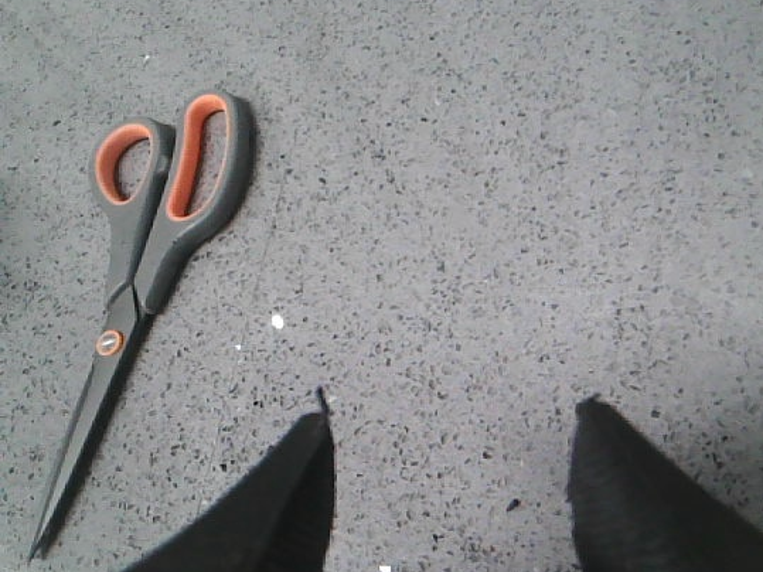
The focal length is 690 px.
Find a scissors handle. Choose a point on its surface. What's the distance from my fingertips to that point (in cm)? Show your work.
Where the fingertips would meet: at (462, 458), depth ≈ 11.7 cm
Scissors handle: at (180, 228), depth ≈ 28.9 cm
Forward = object depth - fingertip depth = 28.9 - 11.7 = 17.2 cm
Right of the fingertips ≈ -11.6 cm
Down from the fingertips ≈ -4.9 cm
Distance = √(forward² + right² + down²) = √(17.2² + (-11.6)² + (-4.9)²) = 21.3 cm
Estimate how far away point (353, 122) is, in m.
0.30
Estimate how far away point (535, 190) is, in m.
0.27
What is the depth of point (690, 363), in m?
0.22
